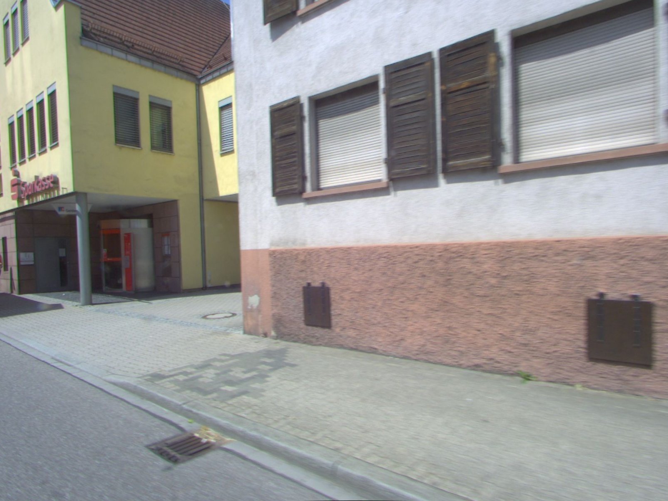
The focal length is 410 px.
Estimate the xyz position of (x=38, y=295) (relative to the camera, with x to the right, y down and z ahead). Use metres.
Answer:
(-10.27, 1.51, 14.78)

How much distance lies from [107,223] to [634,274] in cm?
1565

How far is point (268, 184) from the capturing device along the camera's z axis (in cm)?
677

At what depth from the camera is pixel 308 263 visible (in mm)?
6124

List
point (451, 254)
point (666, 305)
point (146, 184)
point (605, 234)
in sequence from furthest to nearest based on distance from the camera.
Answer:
point (146, 184), point (451, 254), point (605, 234), point (666, 305)

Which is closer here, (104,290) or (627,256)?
(627,256)

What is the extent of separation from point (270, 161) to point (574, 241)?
4579 mm

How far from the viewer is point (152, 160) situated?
43.8ft

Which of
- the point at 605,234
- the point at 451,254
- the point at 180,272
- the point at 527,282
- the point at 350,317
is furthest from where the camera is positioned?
the point at 180,272

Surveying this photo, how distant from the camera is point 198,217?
1450 centimetres

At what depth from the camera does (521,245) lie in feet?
13.8

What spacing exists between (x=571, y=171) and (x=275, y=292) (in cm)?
444

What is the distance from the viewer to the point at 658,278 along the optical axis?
348 centimetres

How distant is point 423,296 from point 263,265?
2989mm

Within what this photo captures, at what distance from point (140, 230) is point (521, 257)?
1403 cm

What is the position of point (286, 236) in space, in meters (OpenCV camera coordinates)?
(-0.75, -0.21, 6.51)

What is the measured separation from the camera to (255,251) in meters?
7.04

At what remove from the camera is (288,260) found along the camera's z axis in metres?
6.40

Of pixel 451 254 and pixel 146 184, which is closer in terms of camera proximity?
pixel 451 254

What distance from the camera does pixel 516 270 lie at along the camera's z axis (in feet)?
13.9

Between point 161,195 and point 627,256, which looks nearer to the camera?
point 627,256

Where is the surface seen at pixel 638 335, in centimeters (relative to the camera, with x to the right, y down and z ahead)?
(276, 74, 356)

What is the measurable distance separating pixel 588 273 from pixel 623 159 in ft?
3.47
